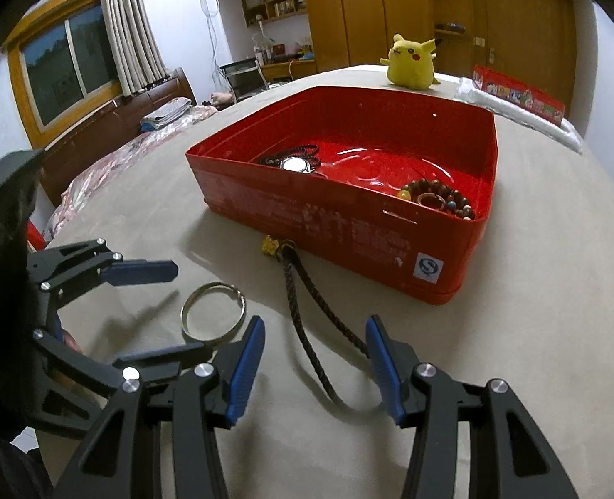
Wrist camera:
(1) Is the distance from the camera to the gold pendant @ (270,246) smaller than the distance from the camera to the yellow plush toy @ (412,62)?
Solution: yes
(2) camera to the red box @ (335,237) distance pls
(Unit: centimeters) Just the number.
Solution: 15.7
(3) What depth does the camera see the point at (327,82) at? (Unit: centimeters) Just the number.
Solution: 65.1
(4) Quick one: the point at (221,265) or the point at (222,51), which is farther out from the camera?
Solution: point at (222,51)
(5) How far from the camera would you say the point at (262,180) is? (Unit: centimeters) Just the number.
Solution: 16.2
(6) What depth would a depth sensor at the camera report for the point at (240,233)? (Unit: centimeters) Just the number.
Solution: 21.6
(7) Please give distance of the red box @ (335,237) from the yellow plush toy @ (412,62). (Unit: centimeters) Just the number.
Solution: 59.0
